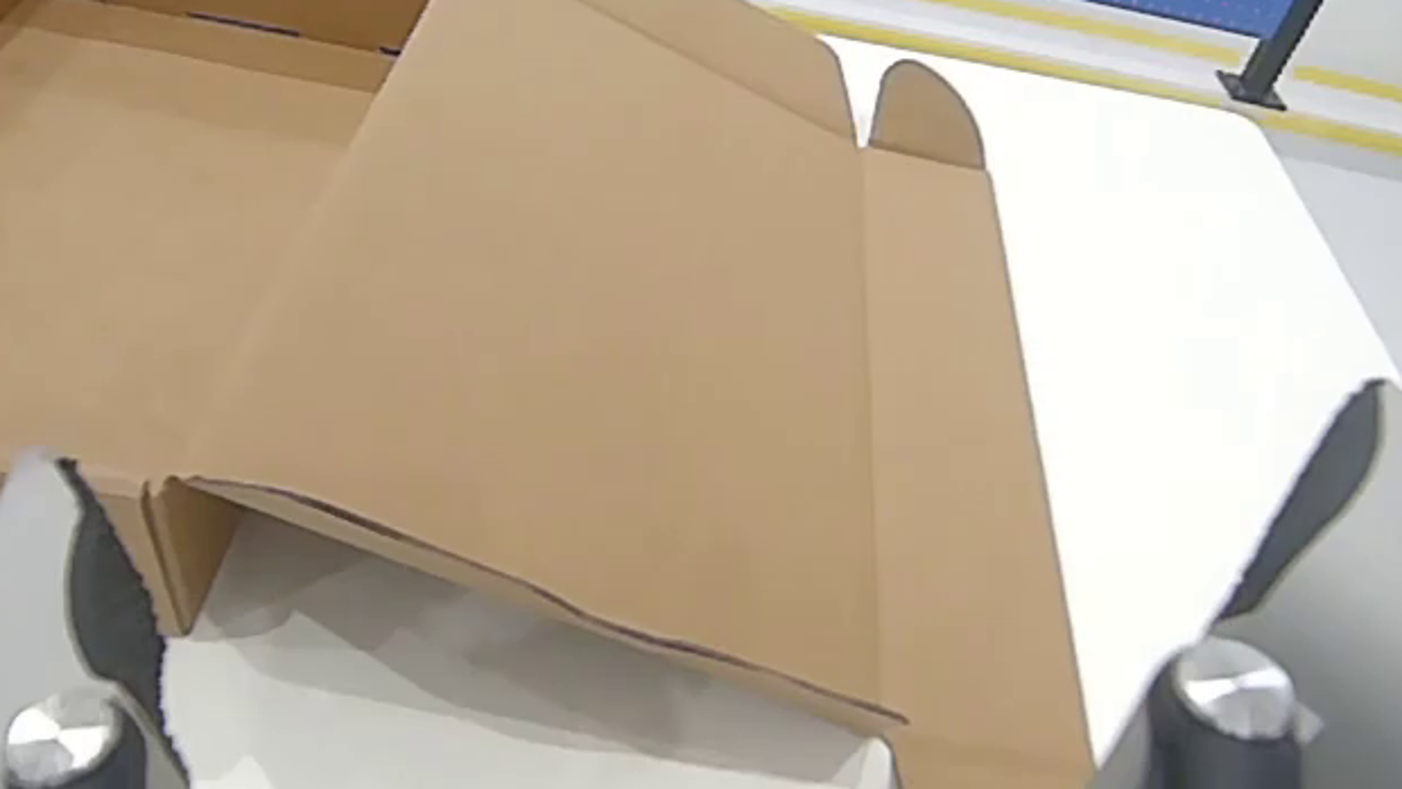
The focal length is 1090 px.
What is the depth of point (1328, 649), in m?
0.082
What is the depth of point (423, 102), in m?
0.383
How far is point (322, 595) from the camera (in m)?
0.317
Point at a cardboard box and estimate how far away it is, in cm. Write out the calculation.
Pixel: (616, 342)
Endpoints: (340, 166), (1050, 522)
Apparent span = √((1050 − 340)² + (522 − 166)²) = 794 px
True span ≈ 26.9 cm
Depth = focal length × true span ÷ apparent span = 1090 × 26.9 ÷ 794 = 36.9 cm
